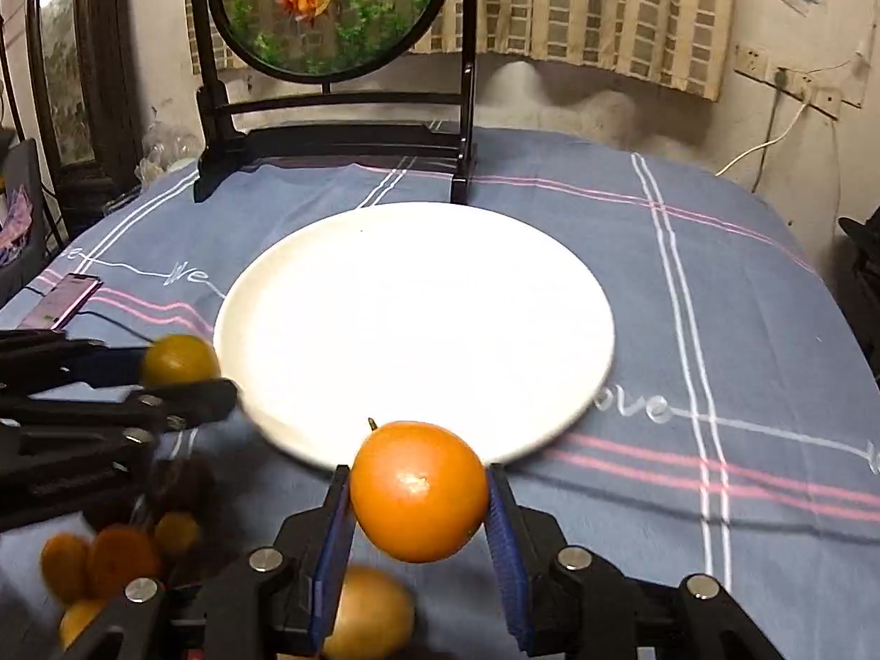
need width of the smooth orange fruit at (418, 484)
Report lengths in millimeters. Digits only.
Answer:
33
